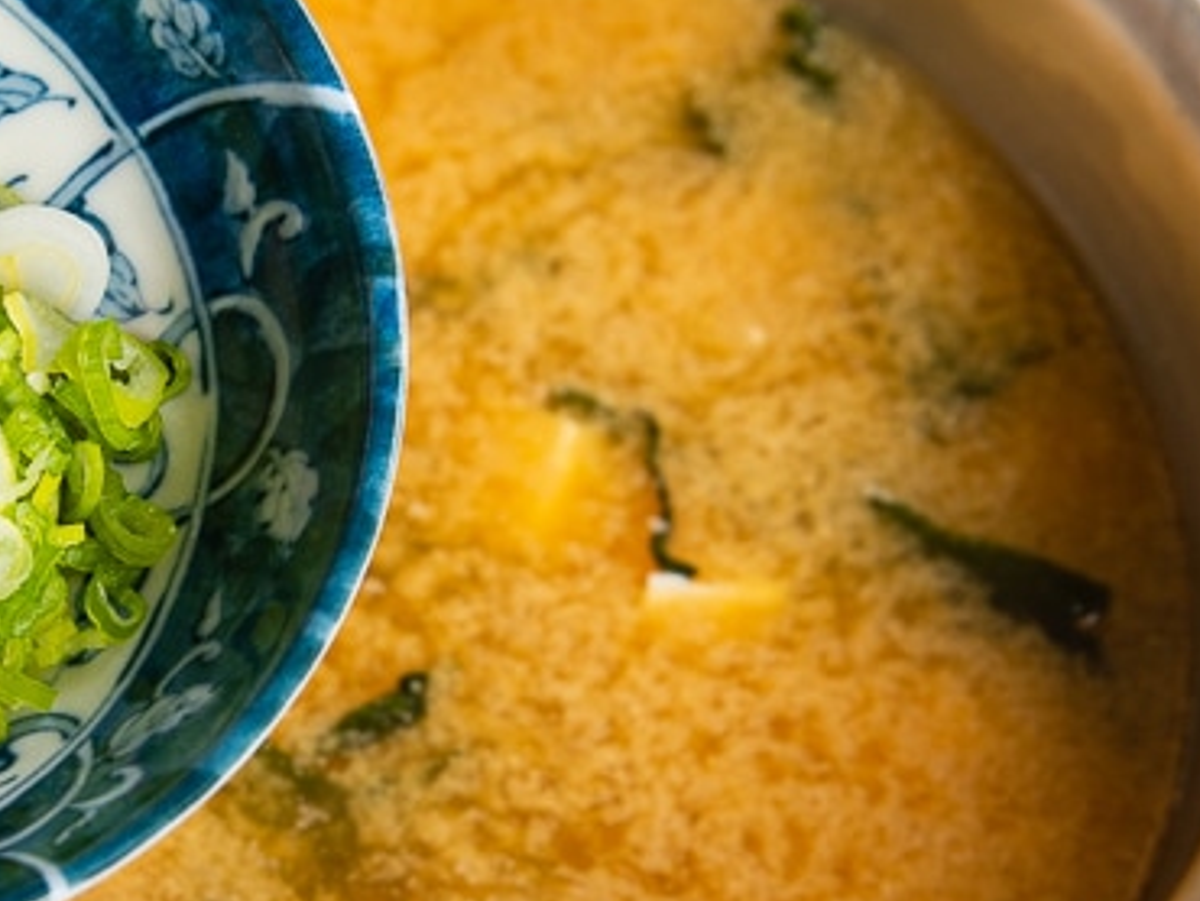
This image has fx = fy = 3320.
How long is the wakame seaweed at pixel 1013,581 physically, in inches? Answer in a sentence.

The longest visible dimension of the wakame seaweed at pixel 1013,581 is 1.3 inches.

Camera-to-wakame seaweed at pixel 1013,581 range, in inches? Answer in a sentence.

The range from the camera to the wakame seaweed at pixel 1013,581 is 15.7 inches.

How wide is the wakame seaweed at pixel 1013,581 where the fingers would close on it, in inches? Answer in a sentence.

To fit around the wakame seaweed at pixel 1013,581, the fingers should spread 0.3 inches.

